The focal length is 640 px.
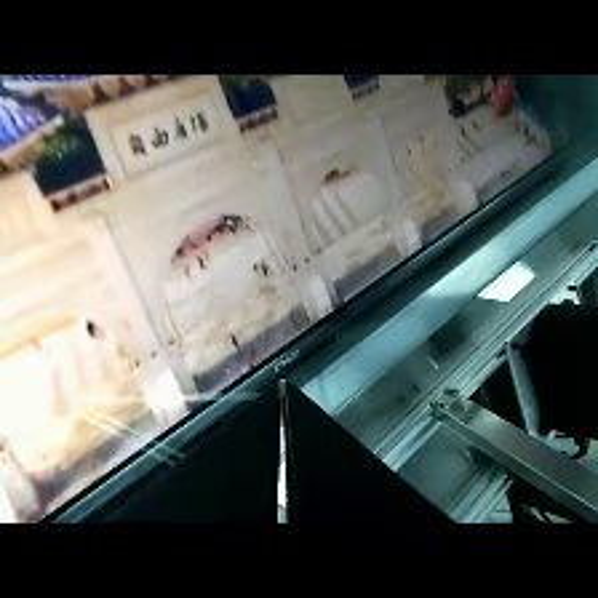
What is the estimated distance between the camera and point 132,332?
1.426 feet

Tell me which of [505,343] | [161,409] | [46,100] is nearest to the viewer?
[161,409]

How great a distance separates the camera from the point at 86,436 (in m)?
0.421

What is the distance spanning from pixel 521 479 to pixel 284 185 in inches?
11.30

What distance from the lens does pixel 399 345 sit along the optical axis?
576mm

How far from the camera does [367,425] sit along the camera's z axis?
1.859 ft

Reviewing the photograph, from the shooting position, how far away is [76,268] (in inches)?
16.00

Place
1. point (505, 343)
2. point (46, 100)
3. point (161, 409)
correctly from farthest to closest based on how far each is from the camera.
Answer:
point (505, 343) → point (46, 100) → point (161, 409)

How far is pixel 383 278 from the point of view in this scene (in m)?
0.587

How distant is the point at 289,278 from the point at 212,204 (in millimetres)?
93

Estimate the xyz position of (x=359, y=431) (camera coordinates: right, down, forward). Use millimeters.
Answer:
(70, 106, 559)

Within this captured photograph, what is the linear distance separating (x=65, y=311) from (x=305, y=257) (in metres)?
0.203

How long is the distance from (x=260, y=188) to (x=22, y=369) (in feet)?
0.709

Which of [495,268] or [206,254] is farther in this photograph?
[495,268]

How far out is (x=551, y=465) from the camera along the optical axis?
18.40 inches

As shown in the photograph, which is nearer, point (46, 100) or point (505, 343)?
point (46, 100)

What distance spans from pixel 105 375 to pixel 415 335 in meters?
0.291

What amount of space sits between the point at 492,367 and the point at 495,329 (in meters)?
0.046

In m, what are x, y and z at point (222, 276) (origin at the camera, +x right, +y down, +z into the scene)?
(-0.041, -0.024, 0.476)

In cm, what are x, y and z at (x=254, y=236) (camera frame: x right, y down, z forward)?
(-1.8, -5.6, 49.1)

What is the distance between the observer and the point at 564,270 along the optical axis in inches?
29.15

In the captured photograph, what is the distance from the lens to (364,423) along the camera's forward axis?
56.5 cm

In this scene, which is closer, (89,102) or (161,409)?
(161,409)
